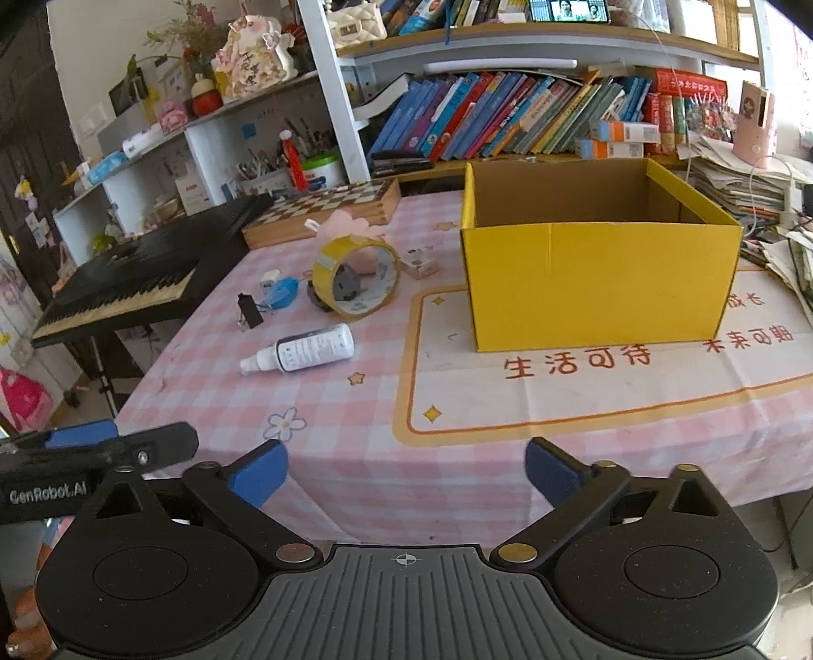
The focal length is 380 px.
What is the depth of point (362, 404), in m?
0.317
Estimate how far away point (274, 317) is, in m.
0.460
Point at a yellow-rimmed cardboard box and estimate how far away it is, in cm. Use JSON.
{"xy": [580, 253], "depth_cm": 25.3}
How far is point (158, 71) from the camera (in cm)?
75.3
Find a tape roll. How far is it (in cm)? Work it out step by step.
Position in the image: (382, 285)
Edges: (313, 266), (395, 288)
Span in pixels = sqrt((395 - 313)^2 + (288 - 266)^2) = 85 px
True span: about 9.6 cm
Distance = focal length * true span / span in pixels = 380 * 9.6 / 85 = 42.9 cm
